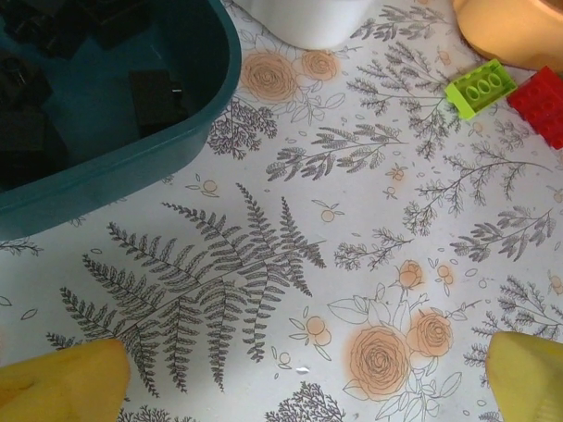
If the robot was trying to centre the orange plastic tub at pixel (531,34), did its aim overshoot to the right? No
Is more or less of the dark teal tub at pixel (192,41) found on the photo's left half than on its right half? More
